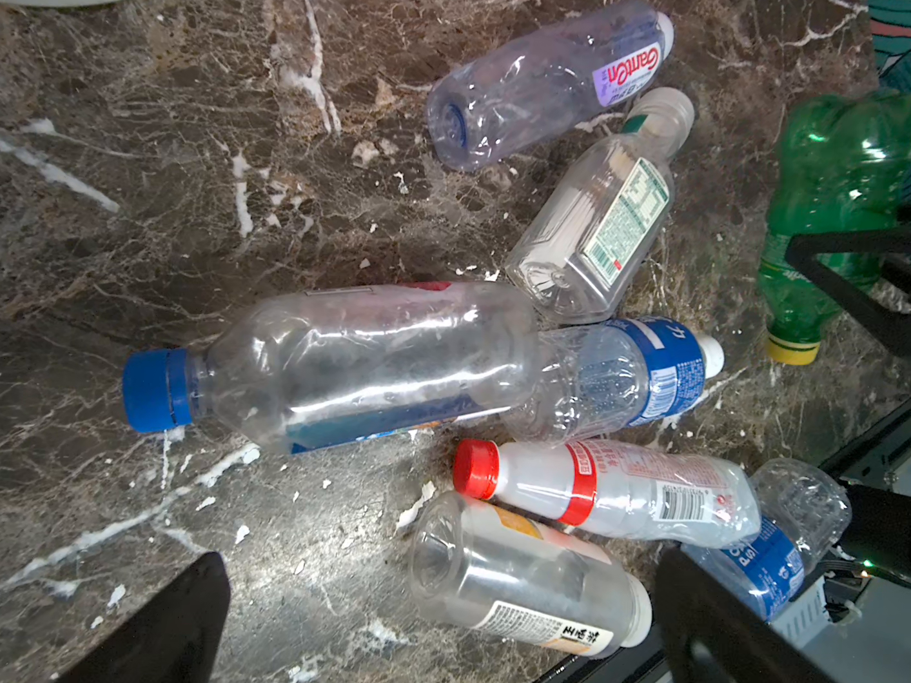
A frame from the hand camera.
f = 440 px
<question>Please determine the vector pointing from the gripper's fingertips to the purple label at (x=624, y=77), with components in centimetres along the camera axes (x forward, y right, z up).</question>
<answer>[16.8, 11.3, 19.1]</answer>
